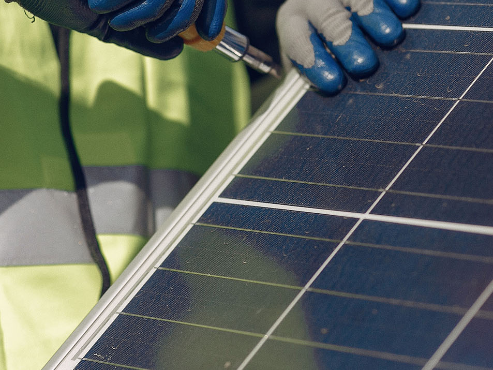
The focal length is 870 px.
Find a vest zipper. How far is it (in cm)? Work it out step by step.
Pixel: (74, 156)
Edges: (54, 25), (102, 293)
Apparent span = sqrt((102 - 54)**2 + (293 - 25)**2) = 272 px
Actual span ~ 24.8 cm
Depth = focal length * actual span / apparent span = 870 * 24.8 / 272 = 79.3 cm
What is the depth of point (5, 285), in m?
0.72
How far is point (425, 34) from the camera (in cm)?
65.6
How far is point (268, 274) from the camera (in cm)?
55.7
